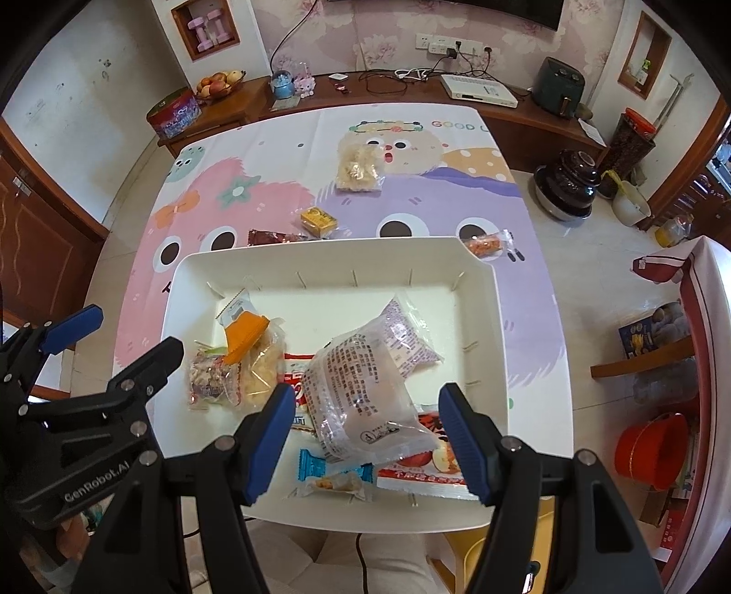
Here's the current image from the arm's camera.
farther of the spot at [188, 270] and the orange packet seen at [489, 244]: The orange packet seen at [489, 244].
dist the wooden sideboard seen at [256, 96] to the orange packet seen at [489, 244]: 121 cm.
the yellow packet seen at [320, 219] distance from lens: 33 cm.
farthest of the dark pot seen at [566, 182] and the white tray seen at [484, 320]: The dark pot.
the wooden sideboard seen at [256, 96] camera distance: 87 cm.
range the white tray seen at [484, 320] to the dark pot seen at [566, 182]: 122 cm.
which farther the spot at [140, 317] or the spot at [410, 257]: The spot at [140, 317].
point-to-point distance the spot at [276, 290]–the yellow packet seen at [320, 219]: 10 cm.
